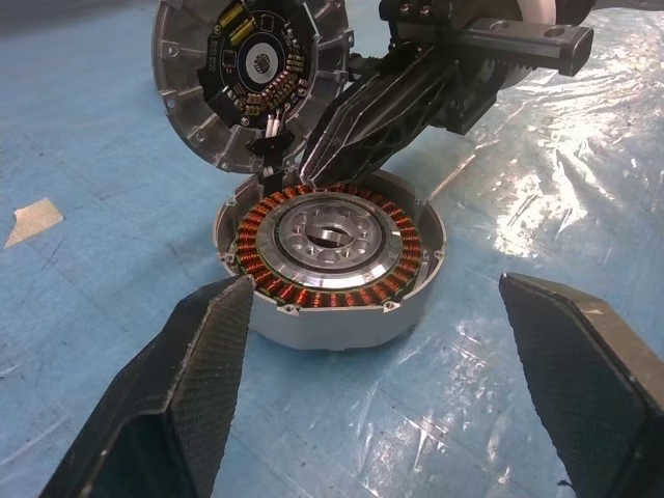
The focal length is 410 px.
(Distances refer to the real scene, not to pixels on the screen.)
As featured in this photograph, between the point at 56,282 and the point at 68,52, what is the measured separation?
30.7 centimetres

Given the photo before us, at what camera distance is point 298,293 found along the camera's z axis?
0.486 ft

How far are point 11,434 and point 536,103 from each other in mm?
377

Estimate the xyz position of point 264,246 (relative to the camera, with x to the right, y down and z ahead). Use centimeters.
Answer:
(-2.7, -0.2, 16.2)

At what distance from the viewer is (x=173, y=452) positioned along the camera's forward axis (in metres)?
0.062

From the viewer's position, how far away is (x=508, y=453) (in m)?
0.134

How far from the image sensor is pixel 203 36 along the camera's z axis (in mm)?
141

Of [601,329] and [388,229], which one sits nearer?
[601,329]

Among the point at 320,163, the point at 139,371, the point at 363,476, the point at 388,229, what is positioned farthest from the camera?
the point at 388,229

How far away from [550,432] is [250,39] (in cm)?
16.0

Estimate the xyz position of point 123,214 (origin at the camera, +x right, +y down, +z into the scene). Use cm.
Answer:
(-11.1, -2.1, 21.5)

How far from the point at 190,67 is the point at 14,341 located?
0.128m

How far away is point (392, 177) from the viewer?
0.189 meters

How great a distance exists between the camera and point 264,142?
177 mm

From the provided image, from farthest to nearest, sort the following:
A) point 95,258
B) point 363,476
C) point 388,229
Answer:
point 95,258 > point 388,229 > point 363,476

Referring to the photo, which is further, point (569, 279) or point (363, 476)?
point (569, 279)

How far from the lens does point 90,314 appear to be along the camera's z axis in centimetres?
17.0

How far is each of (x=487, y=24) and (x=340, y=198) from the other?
0.286 feet

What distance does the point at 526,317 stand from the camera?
91 mm

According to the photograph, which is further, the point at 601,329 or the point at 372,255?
the point at 372,255

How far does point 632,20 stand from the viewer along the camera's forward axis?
493mm

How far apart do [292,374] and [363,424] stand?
32 millimetres

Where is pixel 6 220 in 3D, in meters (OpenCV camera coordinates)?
(-0.171, -0.017, 0.210)
